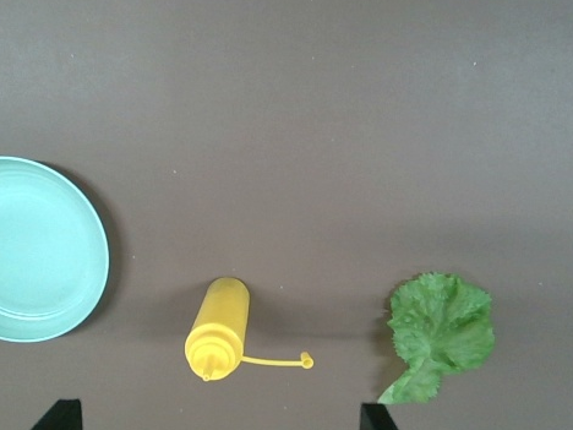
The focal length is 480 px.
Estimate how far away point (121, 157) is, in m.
0.487
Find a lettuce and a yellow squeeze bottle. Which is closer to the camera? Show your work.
Lettuce: at (440, 321), depth ~ 51.2 cm
Yellow squeeze bottle: at (217, 337), depth ~ 37.2 cm
Comparison: 37.2 < 51.2
Closer: yellow squeeze bottle
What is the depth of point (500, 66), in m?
0.462
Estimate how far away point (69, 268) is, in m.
0.508
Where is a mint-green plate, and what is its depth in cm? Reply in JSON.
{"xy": [12, 239], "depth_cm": 50.1}
